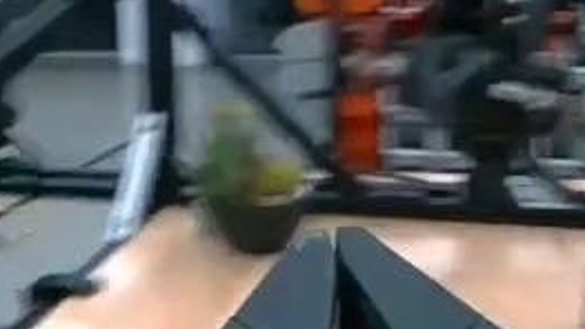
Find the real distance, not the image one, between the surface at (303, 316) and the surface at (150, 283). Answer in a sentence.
The estimated distance from the surface at (150, 283) to the surface at (303, 316) is 54.5 centimeters.
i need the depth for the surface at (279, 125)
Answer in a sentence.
From the look of it, the surface at (279, 125) is 75.4 centimeters from the camera.
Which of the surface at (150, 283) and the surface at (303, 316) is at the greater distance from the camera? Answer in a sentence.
Comparing how far the surface at (150, 283) and the surface at (303, 316) are from the camera, the farther is the surface at (150, 283).
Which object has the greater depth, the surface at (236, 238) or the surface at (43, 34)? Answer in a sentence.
Of the surface at (236, 238) and the surface at (43, 34), the one sitting further away is the surface at (43, 34).
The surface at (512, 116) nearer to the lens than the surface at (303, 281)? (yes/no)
no
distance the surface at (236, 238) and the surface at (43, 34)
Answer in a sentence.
A straight line from the surface at (236, 238) to the surface at (43, 34) would be 35.8 centimeters long.
